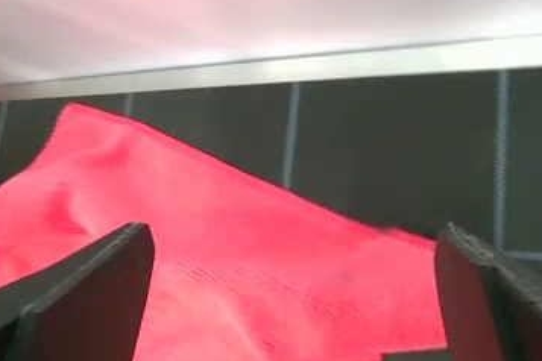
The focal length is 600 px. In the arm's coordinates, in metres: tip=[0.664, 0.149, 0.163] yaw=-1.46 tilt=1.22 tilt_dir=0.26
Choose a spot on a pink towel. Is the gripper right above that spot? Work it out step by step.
Pink towel: at (280, 298)
Spot straight below the gripper: (400, 294)
Gap right in the picture ≈ -0.058 m
Gap up in the picture ≈ 0.000 m
Picture right, in the arm's axes = (cos(yaw), sin(yaw)) = (cos(-1.46), sin(-1.46)) = (0.111, -0.994)
Picture up, in the arm's axes = (-sin(yaw), cos(yaw)) = (0.994, 0.111)
Move = gap right × picture right + gap up × picture up = -0.058 × (0.111, -0.994) + 0.000 × (0.994, 0.111) = (-0.006, 0.058) m
New position = tip + move = (0.664, 0.149) + (-0.006, 0.058) = (0.658, 0.207) m
Distance to move = √((-0.006)² + 0.058²) = 0.058 m
Lined up (within 0.02 m)? 0.058 ≥ 0.02, so no
